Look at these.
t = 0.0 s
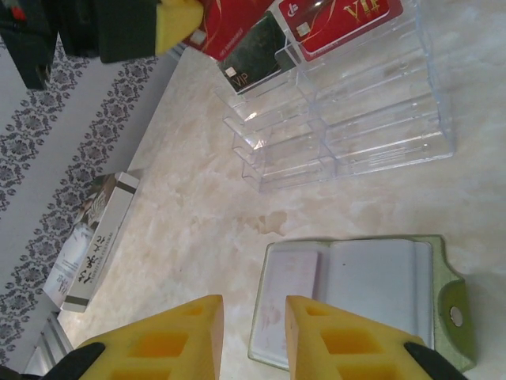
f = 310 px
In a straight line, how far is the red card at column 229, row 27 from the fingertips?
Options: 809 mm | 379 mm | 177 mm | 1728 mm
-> 177 mm
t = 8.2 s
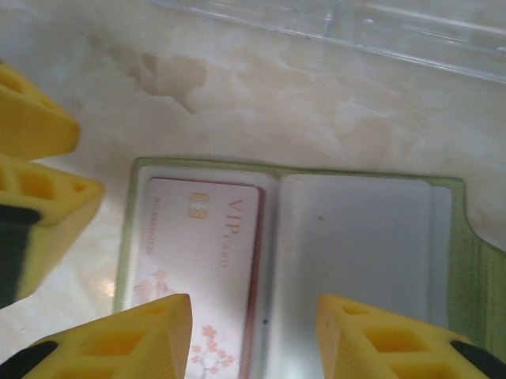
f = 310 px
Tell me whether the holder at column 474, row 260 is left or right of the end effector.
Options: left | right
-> right
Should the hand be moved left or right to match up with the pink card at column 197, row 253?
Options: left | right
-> left
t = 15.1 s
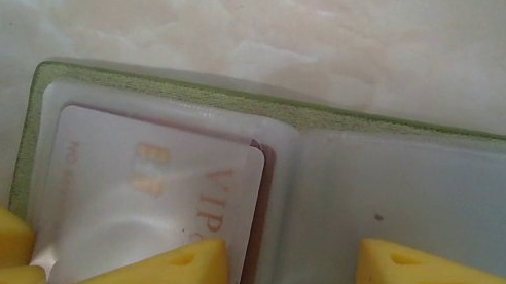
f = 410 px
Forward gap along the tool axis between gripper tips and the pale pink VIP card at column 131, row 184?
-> 19 mm
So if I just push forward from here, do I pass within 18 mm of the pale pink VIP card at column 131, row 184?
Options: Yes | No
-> No
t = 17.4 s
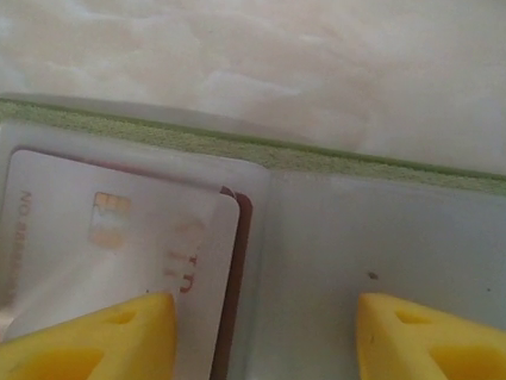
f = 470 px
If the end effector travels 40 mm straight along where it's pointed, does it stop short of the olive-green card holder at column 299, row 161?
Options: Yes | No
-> No
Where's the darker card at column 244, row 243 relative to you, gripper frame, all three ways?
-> Left: 5 mm, up: 6 mm and forward: 16 mm
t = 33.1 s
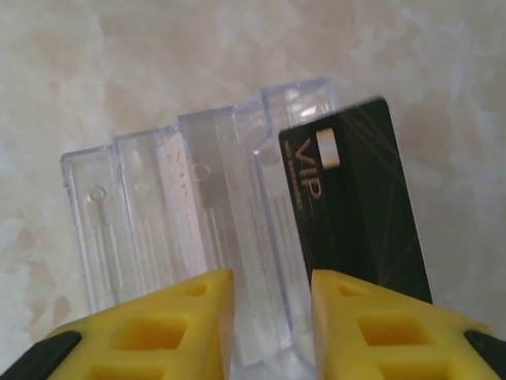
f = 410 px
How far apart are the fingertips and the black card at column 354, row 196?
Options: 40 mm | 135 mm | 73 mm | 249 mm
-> 40 mm
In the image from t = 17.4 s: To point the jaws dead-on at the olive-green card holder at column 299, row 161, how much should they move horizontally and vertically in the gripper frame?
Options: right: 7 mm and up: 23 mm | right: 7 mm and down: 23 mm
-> right: 7 mm and up: 23 mm
